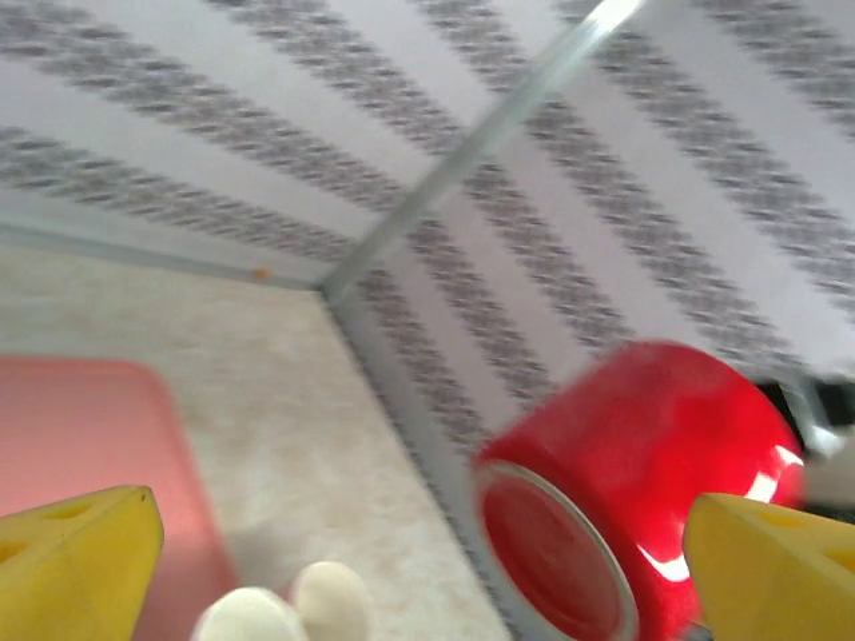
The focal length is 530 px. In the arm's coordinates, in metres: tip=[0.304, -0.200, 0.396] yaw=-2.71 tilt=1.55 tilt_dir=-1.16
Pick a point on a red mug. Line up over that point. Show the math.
Red mug: pixel (589, 486)
Where the gripper would land: below the image
Gap right in the image ≈ 0.059 m
Gap up in the image ≈ 0.043 m
Image right, in the arm's axes = (cos(yaw), sin(yaw)) = (cos(-2.71), sin(-2.71)) = (-0.908, -0.418)
Image up, in the arm's axes = (-sin(yaw), cos(yaw)) = (0.418, -0.908)
Move = gap right × image right + gap up × image up = 0.059 × (-0.908, -0.418) + 0.043 × (0.418, -0.908) = (-0.036, -0.064) m
New position = tip + move = (0.304, -0.200) + (-0.036, -0.064) = (0.268, -0.264) m
Distance to move = √((-0.036)² + (-0.064)²) = 0.073 m
Lined up before the move (within 0.02 m)? 0.073 ≥ 0.02, so no
